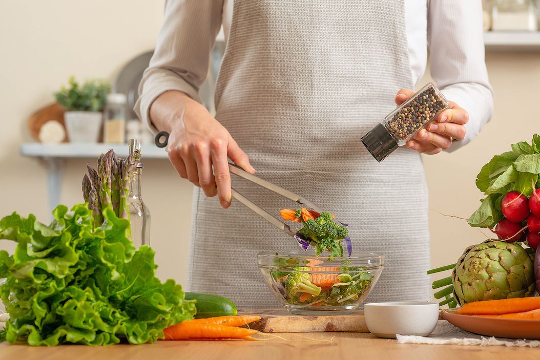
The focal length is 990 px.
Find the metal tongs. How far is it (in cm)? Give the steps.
Position in the image: (258, 181)
Edge pixels: (156, 135), (316, 209)
Apparent size = √((316 - 156)² + (209 - 135)²) = 176 px
True size ≈ 24.5 cm
Depth = focal length · true size / apparent size = 990 · 24.5 / 176 = 137.8 cm
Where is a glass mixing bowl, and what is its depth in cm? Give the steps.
Position in the image: (320, 281)
Edge pixels: (264, 278), (374, 281)
Apparent size = √((374 - 264)² + (281 - 278)²) = 110 px
True size ≈ 14.5 cm
Depth = focal length · true size / apparent size = 990 · 14.5 / 110 = 130.5 cm
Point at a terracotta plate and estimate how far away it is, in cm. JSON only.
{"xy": [525, 328], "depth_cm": 115.2}
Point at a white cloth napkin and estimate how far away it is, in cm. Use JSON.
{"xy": [473, 339], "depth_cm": 116.8}
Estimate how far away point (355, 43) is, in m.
1.588
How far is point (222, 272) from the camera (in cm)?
157.5
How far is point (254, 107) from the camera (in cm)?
159.8
